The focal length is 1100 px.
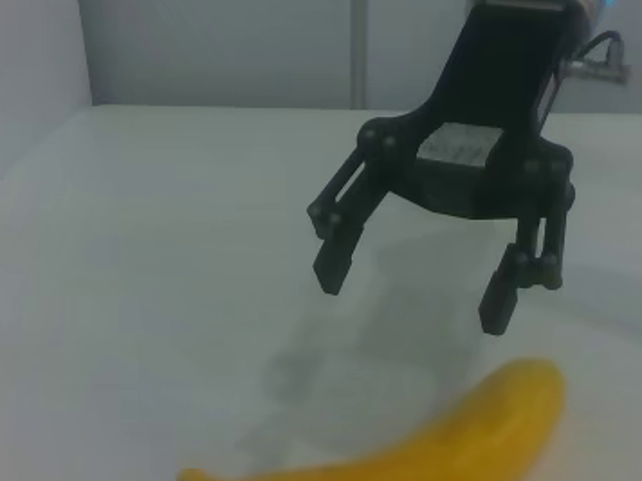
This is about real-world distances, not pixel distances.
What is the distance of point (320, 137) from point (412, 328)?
0.994ft

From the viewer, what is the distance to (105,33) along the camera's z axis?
95.8 cm

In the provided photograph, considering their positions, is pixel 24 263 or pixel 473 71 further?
pixel 24 263

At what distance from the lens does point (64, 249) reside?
69.0 cm

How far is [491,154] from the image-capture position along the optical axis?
46.0 cm

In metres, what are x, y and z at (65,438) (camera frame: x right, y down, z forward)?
(-0.118, 0.092, 0.501)

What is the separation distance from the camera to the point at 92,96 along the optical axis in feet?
3.235

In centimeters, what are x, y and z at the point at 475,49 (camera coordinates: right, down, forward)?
(6.4, -8.1, 47.6)

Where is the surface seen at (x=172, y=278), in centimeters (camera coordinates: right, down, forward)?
(-8.8, 2.3, 64.8)

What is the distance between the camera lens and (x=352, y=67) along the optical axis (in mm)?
928

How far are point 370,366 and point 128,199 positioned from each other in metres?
0.281

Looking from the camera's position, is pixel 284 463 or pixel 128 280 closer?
pixel 284 463

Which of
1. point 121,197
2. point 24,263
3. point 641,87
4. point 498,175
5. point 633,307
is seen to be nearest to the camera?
point 498,175

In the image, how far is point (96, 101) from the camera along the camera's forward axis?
98.7 cm

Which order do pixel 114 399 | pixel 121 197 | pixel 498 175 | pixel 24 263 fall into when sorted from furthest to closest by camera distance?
pixel 121 197 → pixel 24 263 → pixel 114 399 → pixel 498 175

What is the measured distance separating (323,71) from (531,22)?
0.472 m

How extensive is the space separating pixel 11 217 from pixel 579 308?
1.250ft

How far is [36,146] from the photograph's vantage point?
0.869 meters

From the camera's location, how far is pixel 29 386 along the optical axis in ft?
1.782

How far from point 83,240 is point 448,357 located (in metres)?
0.268

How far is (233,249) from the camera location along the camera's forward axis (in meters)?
0.678

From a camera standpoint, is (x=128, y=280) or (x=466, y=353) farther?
(x=128, y=280)

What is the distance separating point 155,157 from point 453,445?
1.506 feet
